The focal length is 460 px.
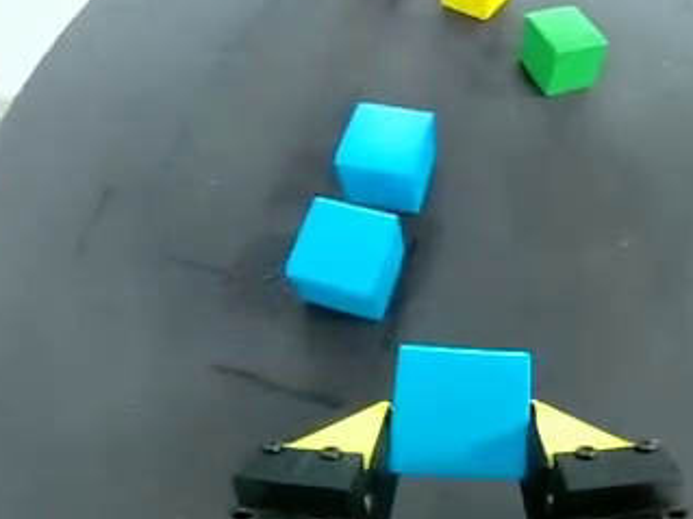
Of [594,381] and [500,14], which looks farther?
[500,14]

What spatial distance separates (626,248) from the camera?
0.524 feet

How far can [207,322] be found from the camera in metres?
0.182

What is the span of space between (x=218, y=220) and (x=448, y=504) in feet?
0.486

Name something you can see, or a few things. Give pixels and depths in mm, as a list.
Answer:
- blue cube [461, 411]: 97 mm

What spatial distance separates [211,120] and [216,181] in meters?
0.040

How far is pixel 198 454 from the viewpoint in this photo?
162 mm

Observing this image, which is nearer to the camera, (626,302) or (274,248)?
(626,302)

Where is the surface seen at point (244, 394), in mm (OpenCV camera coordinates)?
(-41, 51, 168)

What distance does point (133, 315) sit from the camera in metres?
0.190

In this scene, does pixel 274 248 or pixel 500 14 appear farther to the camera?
pixel 500 14

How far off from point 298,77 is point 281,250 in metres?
0.098

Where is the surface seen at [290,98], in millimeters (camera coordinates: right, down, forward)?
(-31, -80, 221)

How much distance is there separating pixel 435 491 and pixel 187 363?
107mm

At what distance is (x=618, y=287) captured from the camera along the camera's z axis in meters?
0.155

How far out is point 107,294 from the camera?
197 mm

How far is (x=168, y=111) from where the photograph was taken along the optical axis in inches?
9.27

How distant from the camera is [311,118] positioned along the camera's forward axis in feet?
0.700
